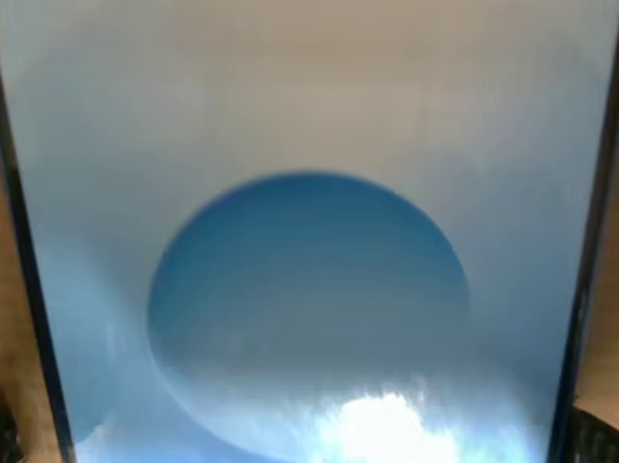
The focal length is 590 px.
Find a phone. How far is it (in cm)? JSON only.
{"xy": [308, 100], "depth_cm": 7.5}
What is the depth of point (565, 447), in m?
0.090
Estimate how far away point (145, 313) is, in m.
0.085
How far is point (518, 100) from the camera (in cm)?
7.6
